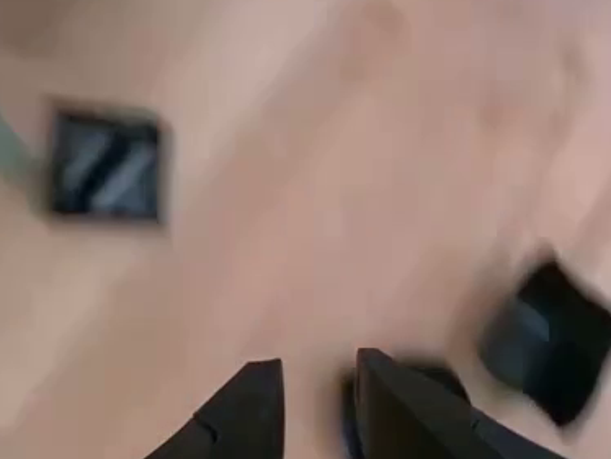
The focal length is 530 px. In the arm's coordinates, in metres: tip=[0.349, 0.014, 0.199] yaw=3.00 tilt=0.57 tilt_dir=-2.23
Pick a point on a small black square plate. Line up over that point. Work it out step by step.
Small black square plate: at (107, 141)
Spot straight below the gripper: (177, 356)
Error right in the image ≈ -0.043 m
Error up in the image ≈ 0.117 m
Image right, in the arm's axes = (cos(yaw), sin(yaw)) = (cos(3.00), sin(3.00)) = (-0.990, 0.141)
Image up, in the arm's axes = (-sin(yaw), cos(yaw)) = (-0.141, -0.990)
Move = error right × image right + error up × image up = -0.043 × (-0.990, 0.141) + 0.117 × (-0.141, -0.990) = (0.026, -0.122) m
Goal = tip + move = (0.349, 0.014) + (0.026, -0.122) = (0.375, -0.108) m
Distance to move = √(0.026² + (-0.122)²) = 0.125 m
Lined up before the move (within 0.02 m)? 0.125 ≥ 0.02, so no
